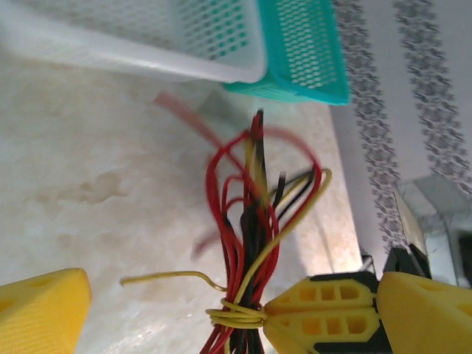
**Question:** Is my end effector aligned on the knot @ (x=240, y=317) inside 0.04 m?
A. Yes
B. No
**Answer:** B

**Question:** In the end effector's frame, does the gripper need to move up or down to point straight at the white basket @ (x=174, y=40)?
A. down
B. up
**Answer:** B

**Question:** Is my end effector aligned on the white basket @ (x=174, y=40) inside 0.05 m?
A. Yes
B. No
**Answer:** B

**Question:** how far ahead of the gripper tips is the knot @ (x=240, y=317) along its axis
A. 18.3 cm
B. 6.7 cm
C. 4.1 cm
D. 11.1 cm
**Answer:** C

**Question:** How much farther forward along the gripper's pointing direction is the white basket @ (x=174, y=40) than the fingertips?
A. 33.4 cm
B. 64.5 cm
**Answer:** A

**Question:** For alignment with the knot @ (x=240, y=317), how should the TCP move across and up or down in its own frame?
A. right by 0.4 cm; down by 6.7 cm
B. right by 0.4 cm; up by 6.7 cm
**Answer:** A

